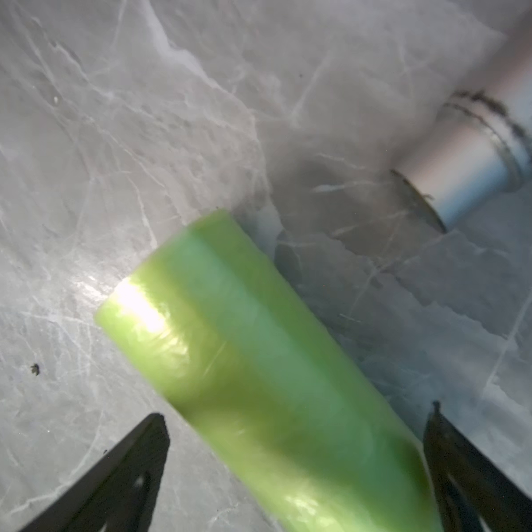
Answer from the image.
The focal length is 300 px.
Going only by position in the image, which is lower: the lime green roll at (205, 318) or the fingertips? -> the fingertips
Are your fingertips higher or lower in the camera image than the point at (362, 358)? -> lower
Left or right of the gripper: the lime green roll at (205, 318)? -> left
